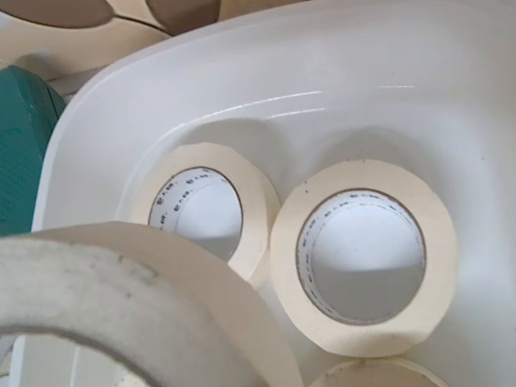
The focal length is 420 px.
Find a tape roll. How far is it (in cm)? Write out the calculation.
Location: (350, 188)
Endpoints: (270, 258), (457, 258)
Size in pixels = 457 − 270 = 187 px
True size ≈ 11.3 cm
Depth = focal length × true size ÷ size in pixels = 420 × 11.3 ÷ 187 = 25.4 cm
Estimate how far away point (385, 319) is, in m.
0.26
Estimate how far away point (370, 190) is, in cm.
26.9
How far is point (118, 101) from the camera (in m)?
0.31
